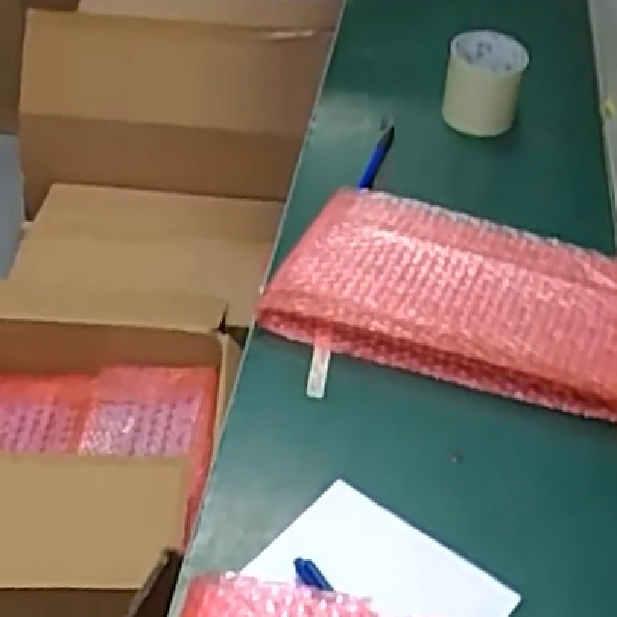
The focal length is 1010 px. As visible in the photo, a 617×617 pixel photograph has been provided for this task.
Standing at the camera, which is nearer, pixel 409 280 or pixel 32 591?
pixel 409 280

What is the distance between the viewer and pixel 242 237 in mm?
1648

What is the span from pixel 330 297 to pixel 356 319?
3.1 centimetres

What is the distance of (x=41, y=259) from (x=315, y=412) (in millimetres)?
989

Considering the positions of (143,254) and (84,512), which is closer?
(84,512)

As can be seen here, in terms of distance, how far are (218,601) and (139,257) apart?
3.669ft

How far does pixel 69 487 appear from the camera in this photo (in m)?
1.15

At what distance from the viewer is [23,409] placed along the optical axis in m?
1.35

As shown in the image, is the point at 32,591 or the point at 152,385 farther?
the point at 152,385

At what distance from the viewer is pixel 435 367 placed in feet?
2.50

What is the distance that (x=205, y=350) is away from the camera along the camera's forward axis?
53.52 inches

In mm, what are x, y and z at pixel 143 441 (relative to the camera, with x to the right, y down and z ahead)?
(-209, 170, 1294)

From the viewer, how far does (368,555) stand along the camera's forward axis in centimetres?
64.5

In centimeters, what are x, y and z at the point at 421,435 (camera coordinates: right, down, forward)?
(8.1, 9.1, 71.3)

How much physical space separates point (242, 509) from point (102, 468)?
502 millimetres

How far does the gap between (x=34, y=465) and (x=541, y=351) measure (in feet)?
2.18

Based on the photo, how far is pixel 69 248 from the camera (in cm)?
162.2

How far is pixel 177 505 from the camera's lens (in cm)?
109.9

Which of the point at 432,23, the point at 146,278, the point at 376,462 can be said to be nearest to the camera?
the point at 376,462

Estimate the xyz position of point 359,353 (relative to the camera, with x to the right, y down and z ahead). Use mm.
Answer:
(39, 35, 774)

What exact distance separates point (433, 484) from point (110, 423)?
718mm

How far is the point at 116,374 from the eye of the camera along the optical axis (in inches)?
54.53

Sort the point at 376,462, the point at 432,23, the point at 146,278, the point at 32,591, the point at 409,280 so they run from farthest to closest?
1. the point at 146,278
2. the point at 432,23
3. the point at 32,591
4. the point at 409,280
5. the point at 376,462
